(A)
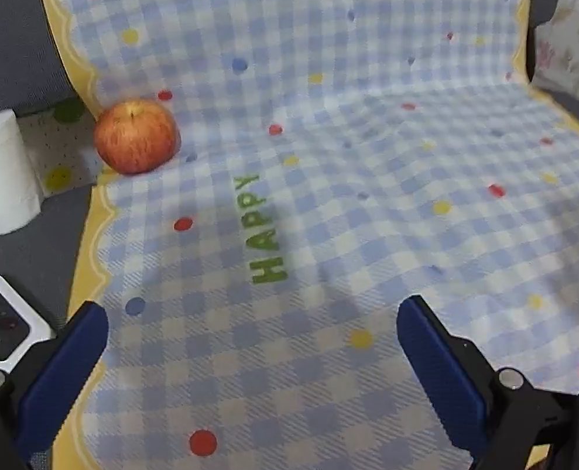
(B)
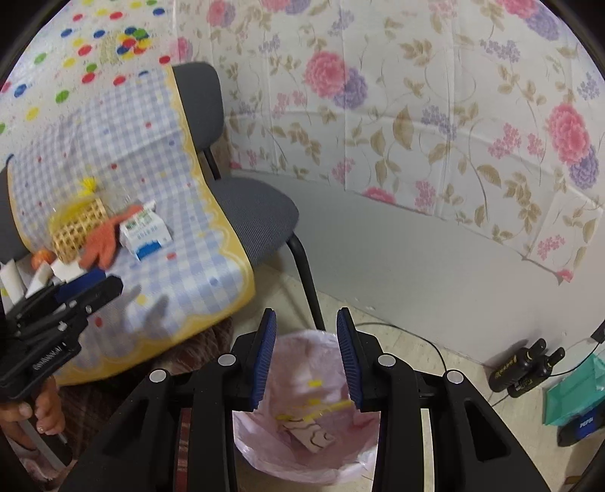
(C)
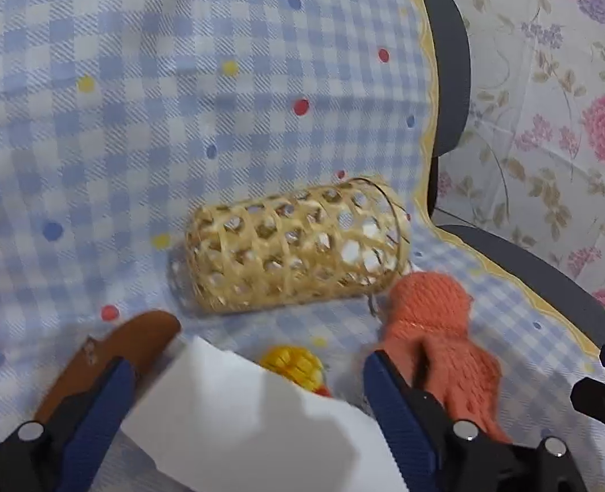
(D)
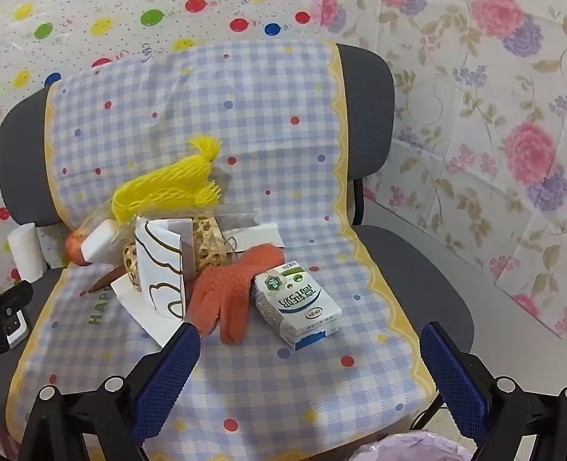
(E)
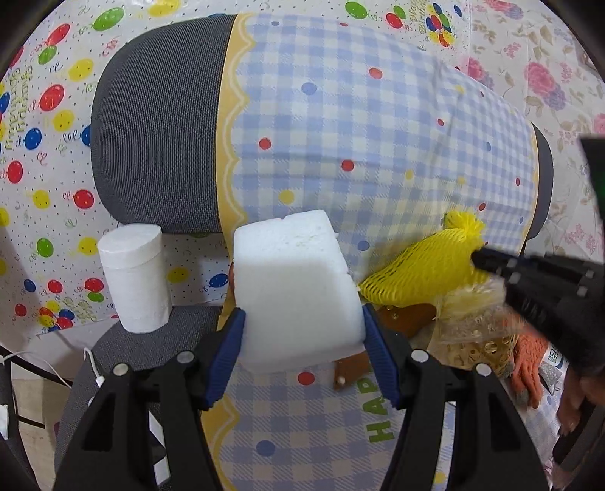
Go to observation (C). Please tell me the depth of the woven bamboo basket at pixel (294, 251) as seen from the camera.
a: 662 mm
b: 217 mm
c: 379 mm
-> b
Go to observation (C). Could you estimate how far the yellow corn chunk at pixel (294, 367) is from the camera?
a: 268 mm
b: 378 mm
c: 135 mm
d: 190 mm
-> d
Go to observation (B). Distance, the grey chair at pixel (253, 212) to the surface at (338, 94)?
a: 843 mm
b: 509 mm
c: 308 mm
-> c
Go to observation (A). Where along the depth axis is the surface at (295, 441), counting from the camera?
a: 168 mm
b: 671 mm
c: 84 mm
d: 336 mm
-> a
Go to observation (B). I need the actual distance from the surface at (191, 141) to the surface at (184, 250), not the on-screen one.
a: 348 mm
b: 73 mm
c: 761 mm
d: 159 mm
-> a
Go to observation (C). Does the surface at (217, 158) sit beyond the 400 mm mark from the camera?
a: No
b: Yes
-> a
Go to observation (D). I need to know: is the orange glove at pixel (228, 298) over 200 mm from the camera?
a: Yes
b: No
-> a
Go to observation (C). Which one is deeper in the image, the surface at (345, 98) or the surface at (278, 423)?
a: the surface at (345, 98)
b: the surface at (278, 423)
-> a
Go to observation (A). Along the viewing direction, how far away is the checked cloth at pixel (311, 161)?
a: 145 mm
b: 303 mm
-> b
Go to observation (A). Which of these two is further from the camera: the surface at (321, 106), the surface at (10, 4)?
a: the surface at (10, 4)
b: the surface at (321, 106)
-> b
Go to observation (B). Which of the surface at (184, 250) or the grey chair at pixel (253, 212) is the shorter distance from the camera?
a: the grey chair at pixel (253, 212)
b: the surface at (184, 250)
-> b
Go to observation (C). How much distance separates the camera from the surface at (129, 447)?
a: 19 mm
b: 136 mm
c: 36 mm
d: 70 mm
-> b
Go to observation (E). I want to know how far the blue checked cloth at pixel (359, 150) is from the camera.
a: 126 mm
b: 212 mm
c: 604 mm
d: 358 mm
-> b
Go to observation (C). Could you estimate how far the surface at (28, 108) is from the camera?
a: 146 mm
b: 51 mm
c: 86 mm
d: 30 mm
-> a
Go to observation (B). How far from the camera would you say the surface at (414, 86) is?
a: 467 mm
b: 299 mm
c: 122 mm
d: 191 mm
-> b
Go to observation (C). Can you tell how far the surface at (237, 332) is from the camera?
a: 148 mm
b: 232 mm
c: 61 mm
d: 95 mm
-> b
